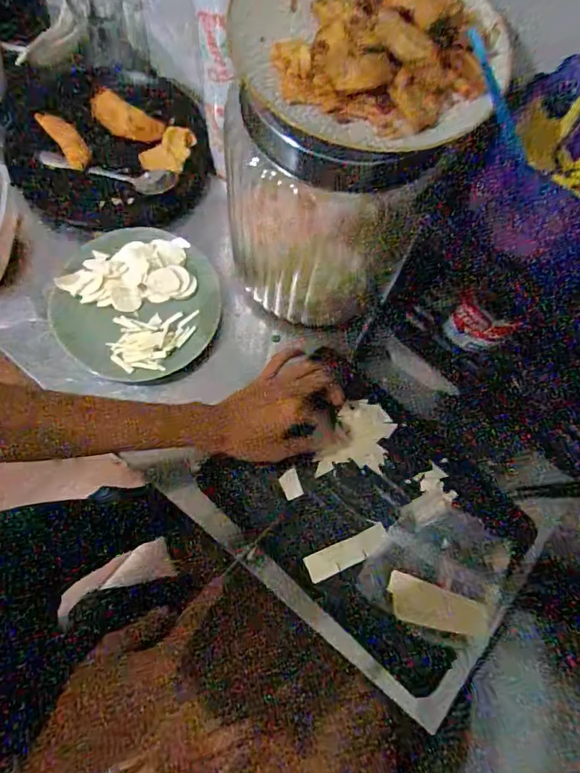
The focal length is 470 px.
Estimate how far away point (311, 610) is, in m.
0.519
